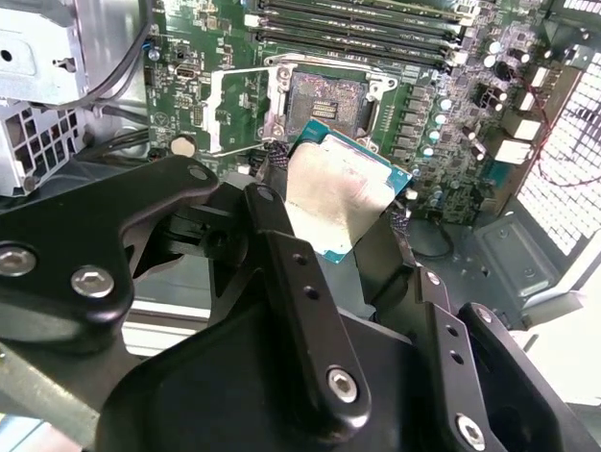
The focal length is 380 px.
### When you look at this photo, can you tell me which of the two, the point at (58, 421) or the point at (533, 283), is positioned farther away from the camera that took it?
the point at (533, 283)

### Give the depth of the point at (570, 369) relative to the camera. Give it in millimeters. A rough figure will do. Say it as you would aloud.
two hundred fifty-five millimetres

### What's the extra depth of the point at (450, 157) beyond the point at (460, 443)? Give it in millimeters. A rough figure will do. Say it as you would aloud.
two hundred sixty-three millimetres

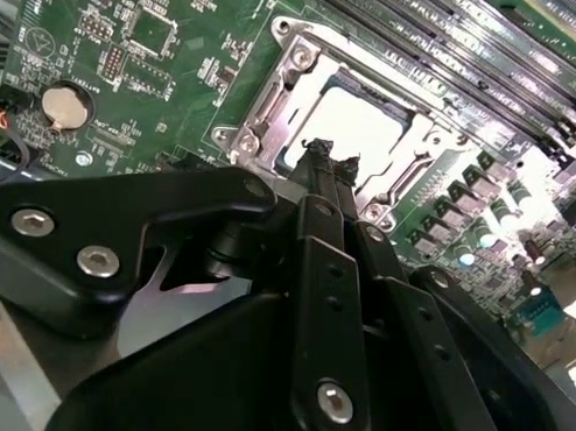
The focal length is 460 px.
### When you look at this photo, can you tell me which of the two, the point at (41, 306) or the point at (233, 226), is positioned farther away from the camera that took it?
the point at (233, 226)

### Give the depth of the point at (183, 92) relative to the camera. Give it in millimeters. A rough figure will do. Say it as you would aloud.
two hundred two millimetres

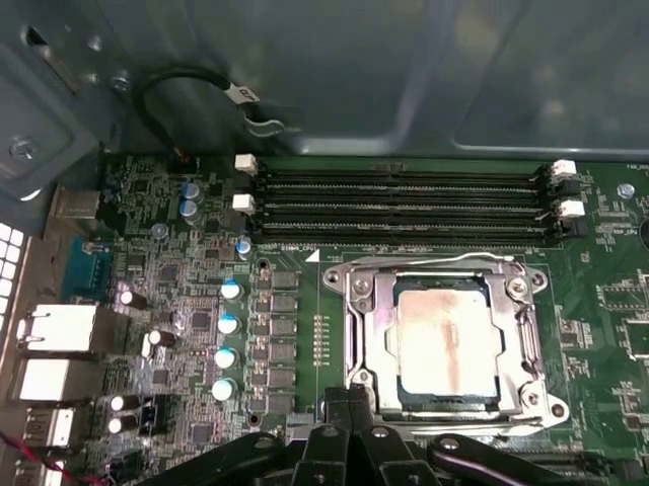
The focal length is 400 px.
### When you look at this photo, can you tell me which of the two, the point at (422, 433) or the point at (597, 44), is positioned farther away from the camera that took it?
the point at (422, 433)

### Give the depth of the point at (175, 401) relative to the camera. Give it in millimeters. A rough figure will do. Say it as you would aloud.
one hundred sixty-six millimetres

